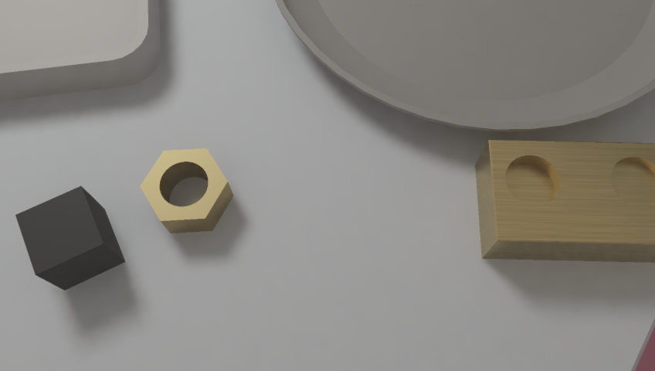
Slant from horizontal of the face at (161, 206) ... 0°
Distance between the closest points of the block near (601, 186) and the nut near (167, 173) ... 11 cm
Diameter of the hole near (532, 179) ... 2 cm
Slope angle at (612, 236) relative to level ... 0°
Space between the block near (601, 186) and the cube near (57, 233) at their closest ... 15 cm
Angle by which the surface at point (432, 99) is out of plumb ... 68°
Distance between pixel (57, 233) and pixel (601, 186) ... 22 cm
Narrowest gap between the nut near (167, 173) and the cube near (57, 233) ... 2 cm
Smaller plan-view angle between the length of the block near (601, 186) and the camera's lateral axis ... 1°
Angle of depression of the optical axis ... 68°
